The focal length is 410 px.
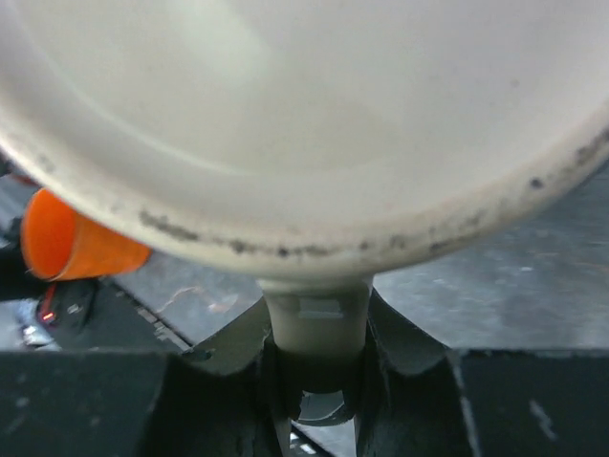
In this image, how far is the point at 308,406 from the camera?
0.343 feet

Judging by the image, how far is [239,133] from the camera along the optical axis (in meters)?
0.065

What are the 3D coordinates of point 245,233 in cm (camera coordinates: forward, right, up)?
(5.7, -0.8, -0.1)

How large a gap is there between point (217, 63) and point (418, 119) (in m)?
0.033

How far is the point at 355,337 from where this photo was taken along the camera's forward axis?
89mm

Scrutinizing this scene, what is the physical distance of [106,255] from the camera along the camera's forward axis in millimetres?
389

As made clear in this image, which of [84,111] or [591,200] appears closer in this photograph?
[84,111]

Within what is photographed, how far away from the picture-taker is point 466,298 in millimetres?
271

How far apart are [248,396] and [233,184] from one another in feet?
0.112

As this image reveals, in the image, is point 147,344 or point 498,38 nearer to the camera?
point 498,38

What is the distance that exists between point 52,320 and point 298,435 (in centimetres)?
35.3

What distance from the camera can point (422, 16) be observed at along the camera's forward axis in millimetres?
63

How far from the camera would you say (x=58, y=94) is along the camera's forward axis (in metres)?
0.063

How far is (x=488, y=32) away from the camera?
6.1 centimetres

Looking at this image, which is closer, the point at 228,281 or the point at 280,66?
the point at 280,66

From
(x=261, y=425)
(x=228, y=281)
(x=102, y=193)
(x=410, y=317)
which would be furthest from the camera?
(x=228, y=281)

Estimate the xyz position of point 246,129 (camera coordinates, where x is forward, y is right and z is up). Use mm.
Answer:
(65, -9, 15)

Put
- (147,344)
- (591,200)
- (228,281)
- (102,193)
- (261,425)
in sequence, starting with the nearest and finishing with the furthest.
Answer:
(102,193)
(261,425)
(591,200)
(228,281)
(147,344)

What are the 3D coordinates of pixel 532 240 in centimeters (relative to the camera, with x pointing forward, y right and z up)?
(25.1, 14.4, -0.8)

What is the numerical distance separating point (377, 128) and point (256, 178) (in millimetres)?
20

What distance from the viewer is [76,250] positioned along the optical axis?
364 millimetres

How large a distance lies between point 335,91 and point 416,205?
2.3 cm

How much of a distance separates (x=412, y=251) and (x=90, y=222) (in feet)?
1.228
